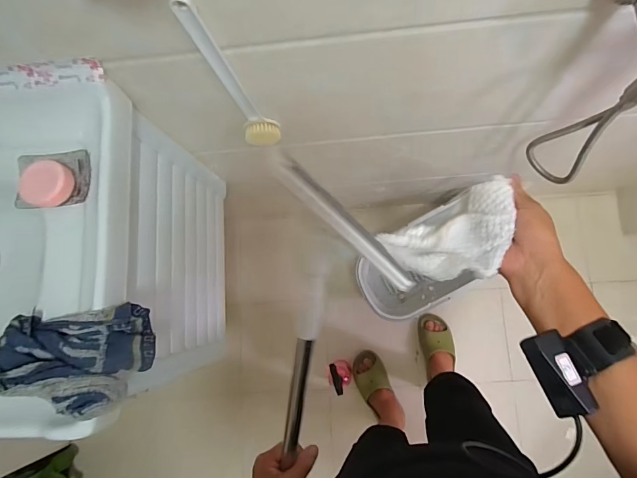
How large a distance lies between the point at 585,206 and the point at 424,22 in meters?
1.160

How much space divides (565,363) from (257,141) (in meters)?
0.585

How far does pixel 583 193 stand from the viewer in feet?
4.110

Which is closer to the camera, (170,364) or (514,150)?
(170,364)

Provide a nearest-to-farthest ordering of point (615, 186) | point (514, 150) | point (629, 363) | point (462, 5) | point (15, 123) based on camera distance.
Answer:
point (629, 363) < point (462, 5) < point (15, 123) < point (514, 150) < point (615, 186)

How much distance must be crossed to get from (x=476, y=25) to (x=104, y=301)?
23.56 inches

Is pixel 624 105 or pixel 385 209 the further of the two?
pixel 385 209

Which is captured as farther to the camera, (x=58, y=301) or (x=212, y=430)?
(x=212, y=430)

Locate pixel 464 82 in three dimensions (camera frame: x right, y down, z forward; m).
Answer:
(0.239, -0.254, 0.587)

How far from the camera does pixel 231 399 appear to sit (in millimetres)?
1339

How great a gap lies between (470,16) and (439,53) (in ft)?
0.261

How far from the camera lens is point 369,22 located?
45.7cm

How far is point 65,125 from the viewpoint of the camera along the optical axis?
1.864 feet

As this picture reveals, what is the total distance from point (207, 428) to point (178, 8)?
51.59 inches

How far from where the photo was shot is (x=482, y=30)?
46.5 centimetres

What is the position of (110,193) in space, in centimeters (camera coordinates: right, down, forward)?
(-28.6, -6.2, 53.4)

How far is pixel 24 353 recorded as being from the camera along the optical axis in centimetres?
50.4

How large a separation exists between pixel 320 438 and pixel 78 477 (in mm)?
852

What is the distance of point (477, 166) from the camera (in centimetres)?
95.7

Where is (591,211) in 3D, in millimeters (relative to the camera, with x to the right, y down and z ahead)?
(979, -99, 1257)

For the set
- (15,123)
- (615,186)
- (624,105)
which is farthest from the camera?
(615,186)

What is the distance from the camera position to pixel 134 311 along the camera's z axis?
20.49 inches

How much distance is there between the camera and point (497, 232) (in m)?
0.383
